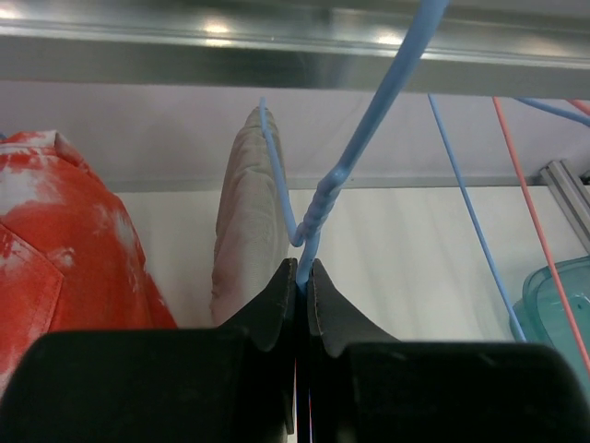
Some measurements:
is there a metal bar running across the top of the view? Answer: Yes, a shiny metal bar spans the top.
I'm wondering how far the orange-red garment at <55, 240> is from the surface at <101, 120>. Reply in plain English. Answer: Around 28.7 cm, point to point.
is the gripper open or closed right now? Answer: It looks closed, with the dark fingers meeting around the blue cord.
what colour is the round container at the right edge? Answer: It's a teal green.
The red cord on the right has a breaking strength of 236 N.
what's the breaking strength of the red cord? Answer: 236 N
